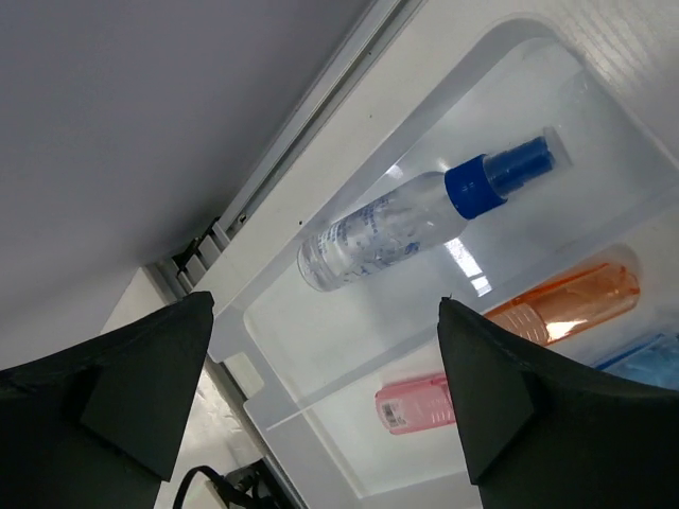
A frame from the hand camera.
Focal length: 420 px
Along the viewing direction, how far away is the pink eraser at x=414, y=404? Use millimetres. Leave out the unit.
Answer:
233
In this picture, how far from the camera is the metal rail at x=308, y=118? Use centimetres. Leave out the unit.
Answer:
23.9
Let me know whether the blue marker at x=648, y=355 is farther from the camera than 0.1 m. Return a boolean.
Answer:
True
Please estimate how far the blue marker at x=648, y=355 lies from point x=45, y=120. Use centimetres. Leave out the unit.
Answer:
26.2
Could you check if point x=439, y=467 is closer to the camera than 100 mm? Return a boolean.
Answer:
False
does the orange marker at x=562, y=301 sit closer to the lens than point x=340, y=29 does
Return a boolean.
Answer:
True
